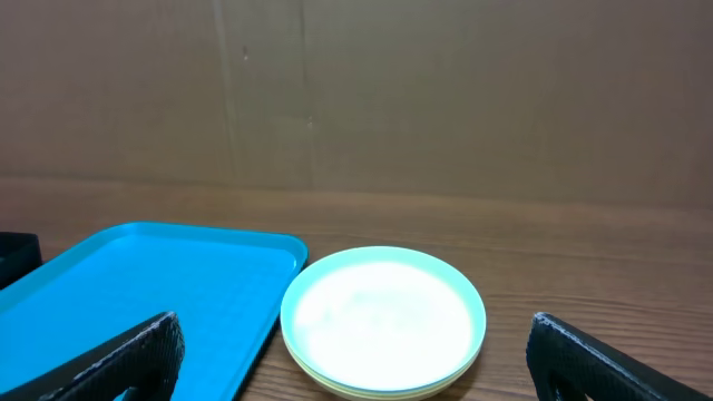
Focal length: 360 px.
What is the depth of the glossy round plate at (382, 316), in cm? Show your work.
Actual size ≈ 17.7 cm
Edge pixels: (282, 312), (485, 329)
Size in pixels = sqrt((485 - 282)^2 + (329 - 312)^2) = 204 px
Depth = focal length * actual size / size in pixels = 360 * 17.7 / 204 = 31.2 cm
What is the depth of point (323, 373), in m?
0.27
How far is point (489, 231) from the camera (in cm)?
51.2
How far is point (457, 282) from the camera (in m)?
0.36
